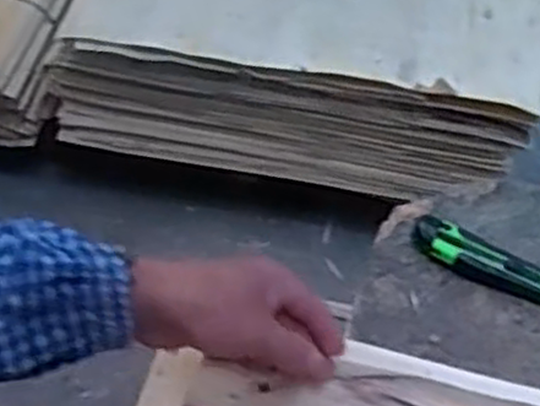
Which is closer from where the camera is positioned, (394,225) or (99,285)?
(99,285)

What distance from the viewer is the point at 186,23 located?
1.42 metres

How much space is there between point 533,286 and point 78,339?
16.90 inches

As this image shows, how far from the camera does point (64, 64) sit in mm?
1449

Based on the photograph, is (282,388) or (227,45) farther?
(227,45)

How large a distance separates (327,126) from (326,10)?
0.648ft

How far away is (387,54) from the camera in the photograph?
137.5 cm

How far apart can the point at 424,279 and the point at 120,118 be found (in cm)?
88.7

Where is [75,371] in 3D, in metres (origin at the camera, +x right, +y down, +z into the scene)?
(-0.337, 0.292, 1.446)

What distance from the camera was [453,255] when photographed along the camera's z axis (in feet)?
2.44

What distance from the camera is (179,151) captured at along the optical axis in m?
1.54

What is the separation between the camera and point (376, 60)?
1.35 meters

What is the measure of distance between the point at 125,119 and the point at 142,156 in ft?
0.26

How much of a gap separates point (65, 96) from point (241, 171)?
13.55 inches

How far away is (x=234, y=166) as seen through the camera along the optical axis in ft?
5.12

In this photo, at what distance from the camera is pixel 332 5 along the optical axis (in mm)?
1444

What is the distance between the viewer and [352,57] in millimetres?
1355

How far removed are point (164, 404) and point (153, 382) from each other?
0.02 m

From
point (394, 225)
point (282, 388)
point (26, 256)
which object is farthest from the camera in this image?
point (394, 225)

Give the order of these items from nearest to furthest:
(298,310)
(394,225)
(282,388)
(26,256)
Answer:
(26,256), (298,310), (282,388), (394,225)

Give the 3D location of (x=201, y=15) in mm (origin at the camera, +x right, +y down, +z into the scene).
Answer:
(-115, -316, 1423)

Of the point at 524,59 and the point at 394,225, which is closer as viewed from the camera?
the point at 394,225

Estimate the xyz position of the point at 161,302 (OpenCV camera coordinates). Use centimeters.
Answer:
(-6.4, 5.8, 48.9)
